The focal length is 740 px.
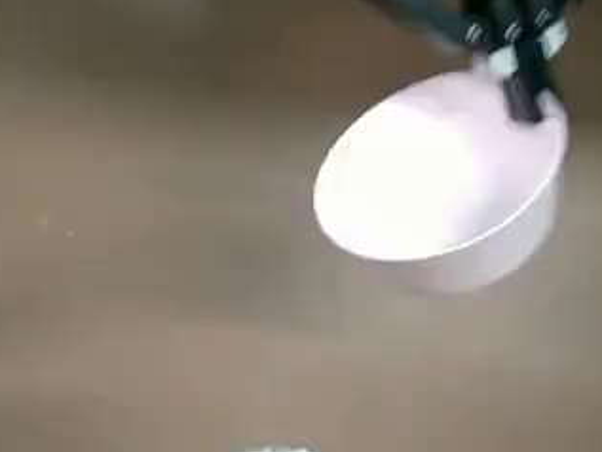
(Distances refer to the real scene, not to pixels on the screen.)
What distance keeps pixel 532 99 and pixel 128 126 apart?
43.6 centimetres

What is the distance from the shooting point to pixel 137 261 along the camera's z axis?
60.4cm

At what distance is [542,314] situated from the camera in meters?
0.60

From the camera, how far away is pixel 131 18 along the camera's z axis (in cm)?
82.4

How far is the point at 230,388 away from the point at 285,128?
0.950 ft

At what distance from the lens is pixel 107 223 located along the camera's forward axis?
2.062 feet

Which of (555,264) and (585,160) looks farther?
(585,160)

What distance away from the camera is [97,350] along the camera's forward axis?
0.54m

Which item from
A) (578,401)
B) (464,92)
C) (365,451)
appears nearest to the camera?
(464,92)

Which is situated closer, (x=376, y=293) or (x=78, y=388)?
(x=78, y=388)

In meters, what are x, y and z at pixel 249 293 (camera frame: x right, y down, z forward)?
(-0.041, 0.055, 0.591)

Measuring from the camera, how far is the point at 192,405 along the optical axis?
0.52 m

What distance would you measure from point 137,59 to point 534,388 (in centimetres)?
50.4

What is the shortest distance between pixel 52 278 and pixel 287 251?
7.46 inches

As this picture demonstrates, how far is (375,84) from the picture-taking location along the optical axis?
78.3 centimetres

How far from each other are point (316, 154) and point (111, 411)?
0.31 metres

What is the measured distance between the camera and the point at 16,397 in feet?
1.69

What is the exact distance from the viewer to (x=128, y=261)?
1.979 feet

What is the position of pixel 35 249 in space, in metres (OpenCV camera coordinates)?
(-0.214, 0.021, 0.603)

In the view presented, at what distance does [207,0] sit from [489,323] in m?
0.49

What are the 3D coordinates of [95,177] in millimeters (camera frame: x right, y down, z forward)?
(-179, -40, 663)

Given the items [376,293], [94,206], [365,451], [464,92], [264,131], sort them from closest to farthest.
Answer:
[464,92]
[365,451]
[376,293]
[94,206]
[264,131]

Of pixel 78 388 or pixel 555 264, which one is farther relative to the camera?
pixel 555 264
